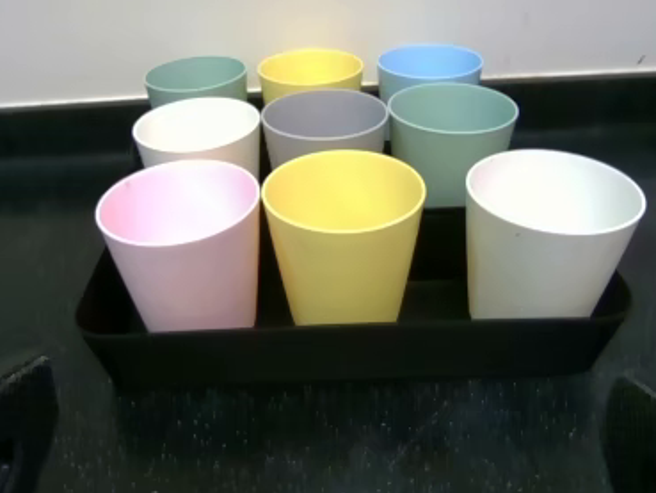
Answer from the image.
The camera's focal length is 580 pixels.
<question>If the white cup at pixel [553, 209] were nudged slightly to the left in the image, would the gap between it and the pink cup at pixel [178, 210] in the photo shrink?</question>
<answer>yes</answer>
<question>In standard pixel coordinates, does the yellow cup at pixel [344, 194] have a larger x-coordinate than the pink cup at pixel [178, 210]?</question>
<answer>yes</answer>
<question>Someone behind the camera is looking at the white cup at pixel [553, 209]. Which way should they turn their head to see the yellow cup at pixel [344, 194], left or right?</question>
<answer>left</answer>
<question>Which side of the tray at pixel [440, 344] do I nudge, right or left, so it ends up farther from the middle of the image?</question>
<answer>left</answer>
